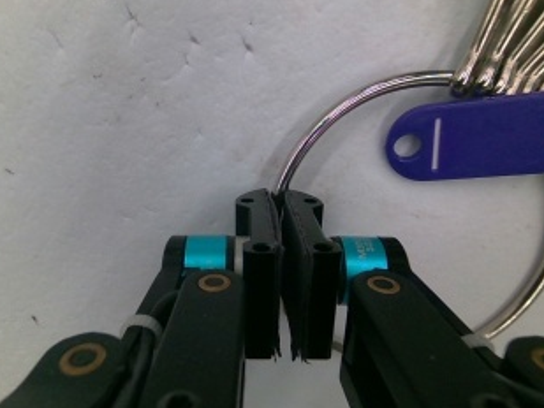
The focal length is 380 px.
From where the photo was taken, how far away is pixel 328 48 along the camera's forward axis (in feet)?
0.332

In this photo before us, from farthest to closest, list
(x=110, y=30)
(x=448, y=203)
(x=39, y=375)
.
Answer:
1. (x=448, y=203)
2. (x=110, y=30)
3. (x=39, y=375)

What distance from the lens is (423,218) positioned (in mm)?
116

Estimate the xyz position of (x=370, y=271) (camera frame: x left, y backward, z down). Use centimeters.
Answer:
(-1.8, -7.2, 1.3)

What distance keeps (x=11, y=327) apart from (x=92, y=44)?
9.1 centimetres

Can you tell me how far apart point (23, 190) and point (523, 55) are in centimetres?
13.9

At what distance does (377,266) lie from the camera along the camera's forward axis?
0.247 feet

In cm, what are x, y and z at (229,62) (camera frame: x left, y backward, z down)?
(1.1, -10.0, -3.7)

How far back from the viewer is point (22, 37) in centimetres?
9.3

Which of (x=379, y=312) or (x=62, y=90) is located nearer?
(x=379, y=312)

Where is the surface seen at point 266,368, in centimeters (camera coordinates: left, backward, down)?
(0.2, -12.5, 5.4)

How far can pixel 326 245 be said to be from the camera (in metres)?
0.074

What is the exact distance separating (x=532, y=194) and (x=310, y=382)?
0.290 feet

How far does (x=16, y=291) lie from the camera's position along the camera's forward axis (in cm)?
11.1

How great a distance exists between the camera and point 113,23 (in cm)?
9.5

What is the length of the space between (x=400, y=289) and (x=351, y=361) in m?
0.017

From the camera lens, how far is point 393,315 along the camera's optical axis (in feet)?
0.205

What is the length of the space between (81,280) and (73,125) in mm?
47

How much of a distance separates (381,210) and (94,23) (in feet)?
0.305

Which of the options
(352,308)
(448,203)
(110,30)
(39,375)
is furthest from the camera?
(448,203)

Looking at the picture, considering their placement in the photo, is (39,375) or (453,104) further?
(453,104)

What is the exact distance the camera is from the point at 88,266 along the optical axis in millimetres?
111

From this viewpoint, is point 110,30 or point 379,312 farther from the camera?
point 110,30
